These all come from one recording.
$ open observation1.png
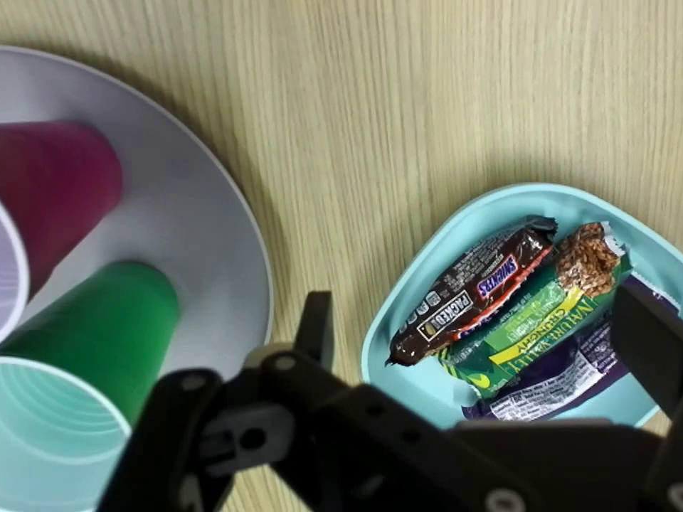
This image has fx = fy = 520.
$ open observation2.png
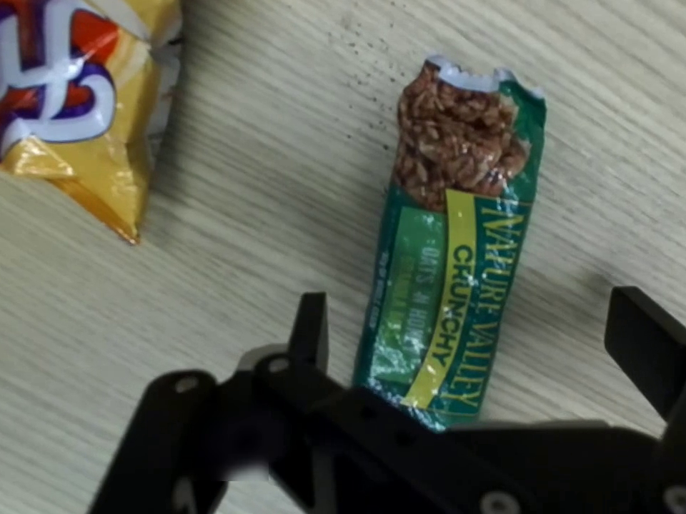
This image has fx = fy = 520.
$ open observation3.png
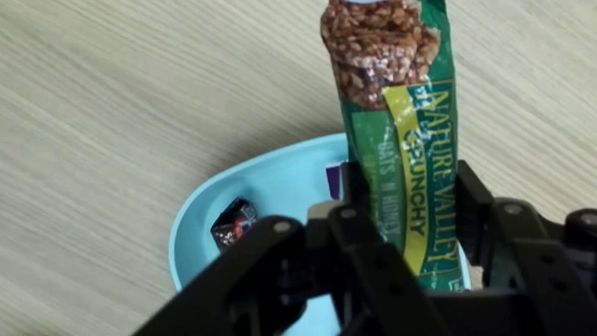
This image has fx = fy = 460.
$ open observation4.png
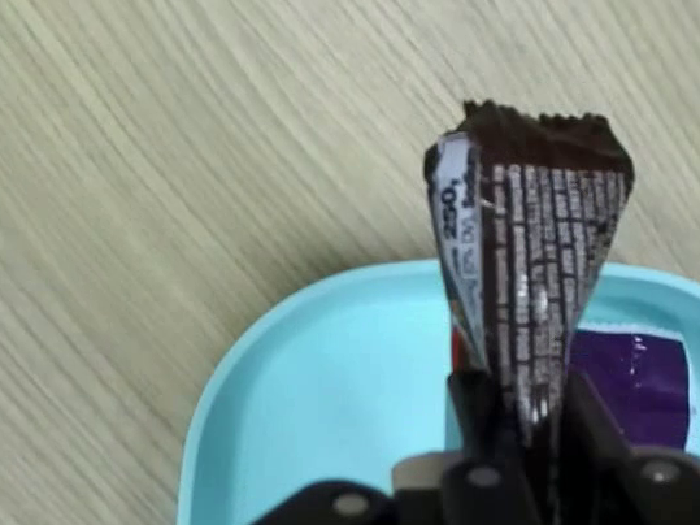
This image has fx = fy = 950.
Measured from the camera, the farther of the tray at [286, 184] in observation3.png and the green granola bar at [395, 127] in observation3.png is the tray.
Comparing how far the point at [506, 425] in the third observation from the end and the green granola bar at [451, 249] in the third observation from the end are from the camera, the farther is the green granola bar at [451, 249] in the third observation from the end.
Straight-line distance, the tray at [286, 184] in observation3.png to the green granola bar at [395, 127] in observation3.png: 0.17 meters.
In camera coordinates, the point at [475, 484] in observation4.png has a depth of 0.13 meters.
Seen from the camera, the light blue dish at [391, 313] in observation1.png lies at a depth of 0.32 meters.
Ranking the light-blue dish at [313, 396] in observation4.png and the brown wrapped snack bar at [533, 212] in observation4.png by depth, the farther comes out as the light-blue dish.
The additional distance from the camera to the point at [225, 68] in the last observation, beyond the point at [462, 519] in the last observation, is 0.16 meters.
